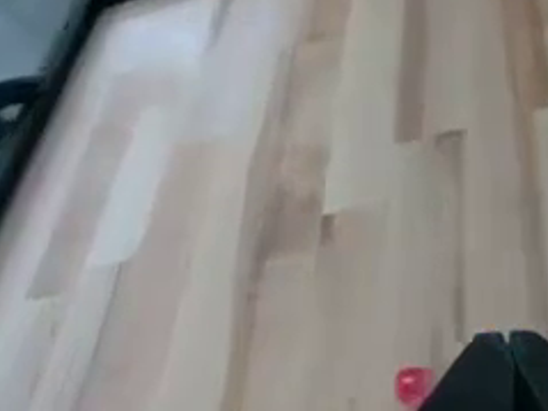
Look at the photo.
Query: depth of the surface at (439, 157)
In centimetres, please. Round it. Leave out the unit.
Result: 43
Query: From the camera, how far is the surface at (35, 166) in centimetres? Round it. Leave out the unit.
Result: 64
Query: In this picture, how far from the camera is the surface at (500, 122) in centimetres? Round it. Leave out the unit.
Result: 42
